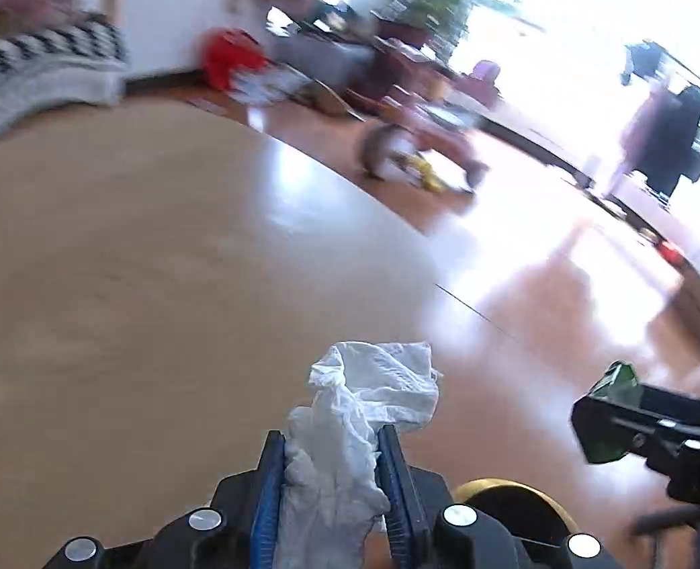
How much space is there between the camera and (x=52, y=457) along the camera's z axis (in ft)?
0.503

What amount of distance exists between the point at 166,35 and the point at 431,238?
1646mm

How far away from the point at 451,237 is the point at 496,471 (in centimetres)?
85.6

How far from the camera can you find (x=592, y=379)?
1.078m

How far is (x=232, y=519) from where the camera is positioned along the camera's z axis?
0.071 m

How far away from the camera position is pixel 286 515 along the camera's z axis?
9.3 cm

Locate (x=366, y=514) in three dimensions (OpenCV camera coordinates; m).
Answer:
(0.005, 0.055, 0.088)

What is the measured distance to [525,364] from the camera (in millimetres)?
1021

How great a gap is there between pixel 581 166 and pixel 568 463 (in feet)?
8.470

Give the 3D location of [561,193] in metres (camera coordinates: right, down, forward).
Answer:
(1.380, -0.628, 2.416)

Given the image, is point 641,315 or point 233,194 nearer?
point 233,194

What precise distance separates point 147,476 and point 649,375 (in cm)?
163.3

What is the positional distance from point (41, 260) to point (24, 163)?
0.192m

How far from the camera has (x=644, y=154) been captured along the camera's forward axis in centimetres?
191.4

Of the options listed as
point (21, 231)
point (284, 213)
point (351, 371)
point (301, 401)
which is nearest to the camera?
point (351, 371)

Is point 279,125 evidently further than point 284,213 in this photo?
Yes

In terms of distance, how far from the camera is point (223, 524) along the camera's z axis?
67 millimetres

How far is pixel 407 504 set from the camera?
0.076 metres

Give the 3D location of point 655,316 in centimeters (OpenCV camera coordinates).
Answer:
(150.8, 9.9, 162.4)

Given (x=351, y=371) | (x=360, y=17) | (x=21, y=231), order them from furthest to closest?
(x=360, y=17)
(x=21, y=231)
(x=351, y=371)

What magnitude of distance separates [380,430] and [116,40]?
121.8cm

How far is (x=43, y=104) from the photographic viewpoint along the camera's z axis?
74.5 cm

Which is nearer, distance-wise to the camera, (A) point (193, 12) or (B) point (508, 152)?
(A) point (193, 12)
